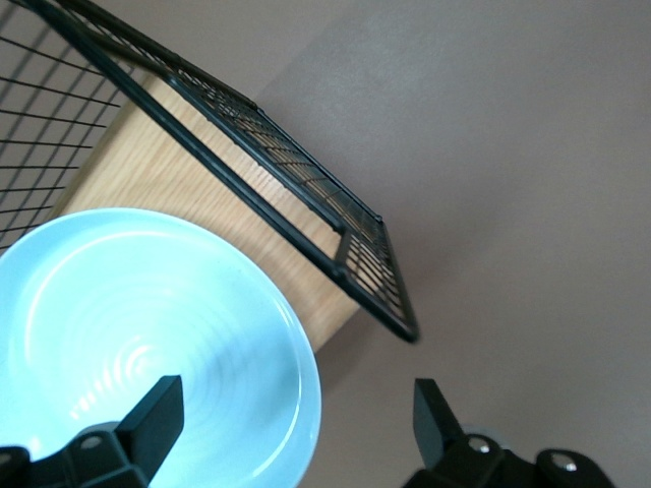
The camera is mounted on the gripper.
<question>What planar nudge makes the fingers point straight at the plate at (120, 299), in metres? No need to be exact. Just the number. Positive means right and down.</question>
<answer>(-0.09, -0.03)</answer>
